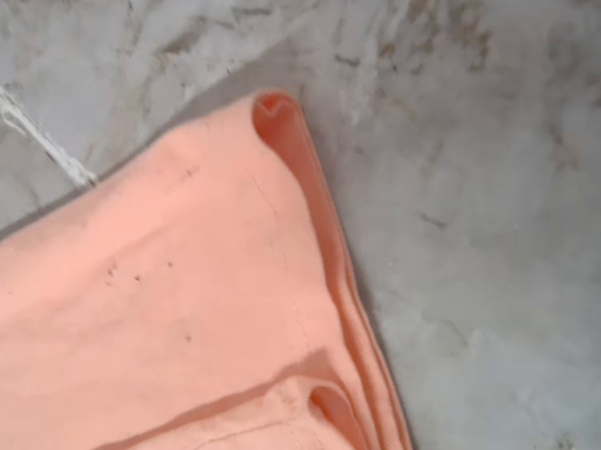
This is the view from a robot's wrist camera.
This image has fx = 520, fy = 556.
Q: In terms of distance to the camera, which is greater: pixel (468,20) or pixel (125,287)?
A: pixel (125,287)
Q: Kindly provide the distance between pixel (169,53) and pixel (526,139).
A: 0.13 m
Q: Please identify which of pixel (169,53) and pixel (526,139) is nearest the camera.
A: pixel (526,139)
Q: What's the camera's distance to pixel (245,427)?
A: 0.18 m
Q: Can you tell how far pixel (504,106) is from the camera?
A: 0.15 m
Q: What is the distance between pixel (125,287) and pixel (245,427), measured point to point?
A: 0.07 m
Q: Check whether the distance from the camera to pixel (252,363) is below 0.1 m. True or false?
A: false
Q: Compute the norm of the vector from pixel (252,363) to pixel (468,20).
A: 0.12 m
